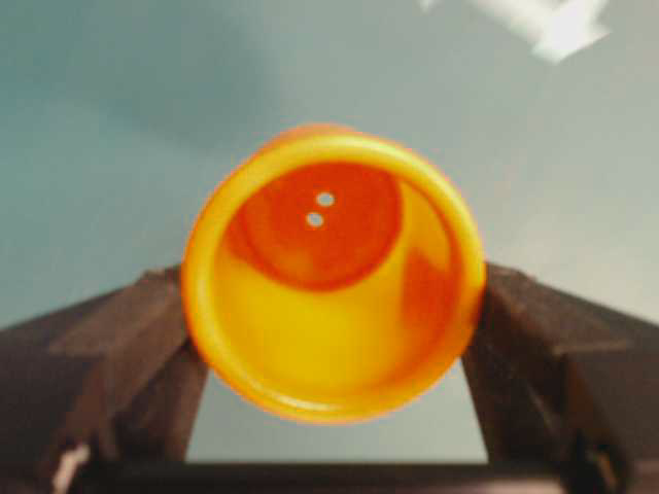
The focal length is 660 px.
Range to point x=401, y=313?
Approximately 5.8 in
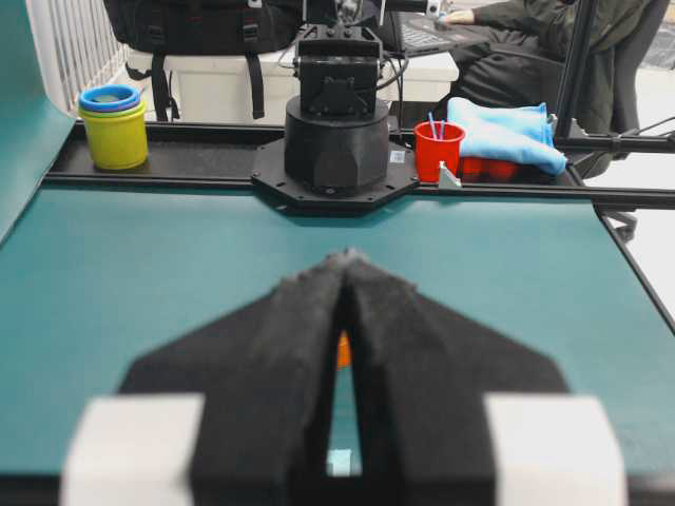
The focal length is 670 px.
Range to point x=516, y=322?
Approximately 22.9 in
